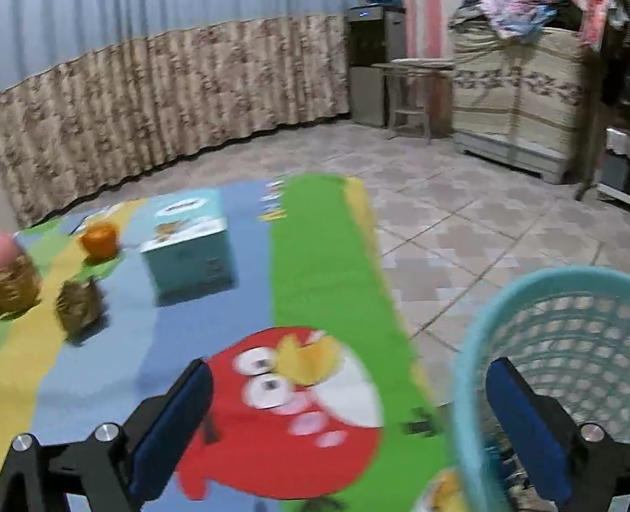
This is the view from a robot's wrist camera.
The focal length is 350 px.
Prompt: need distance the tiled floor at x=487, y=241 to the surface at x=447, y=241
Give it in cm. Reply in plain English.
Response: Between the tiled floor at x=487, y=241 and the surface at x=447, y=241, the distance is 15.5 centimeters.

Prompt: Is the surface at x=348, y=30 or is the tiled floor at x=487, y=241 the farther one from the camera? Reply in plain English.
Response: Given the surface at x=348, y=30 and the tiled floor at x=487, y=241, the farther one from the lens is the surface at x=348, y=30.

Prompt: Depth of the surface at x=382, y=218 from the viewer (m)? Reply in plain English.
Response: From the viewpoint of this photo, the surface at x=382, y=218 is 1.345 meters away.

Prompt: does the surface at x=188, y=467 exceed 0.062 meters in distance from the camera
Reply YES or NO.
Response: YES.

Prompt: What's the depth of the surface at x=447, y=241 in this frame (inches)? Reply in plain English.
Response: Seen from the camera, the surface at x=447, y=241 lies at a depth of 45.7 inches.

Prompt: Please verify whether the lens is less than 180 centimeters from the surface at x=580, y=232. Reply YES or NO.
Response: YES.

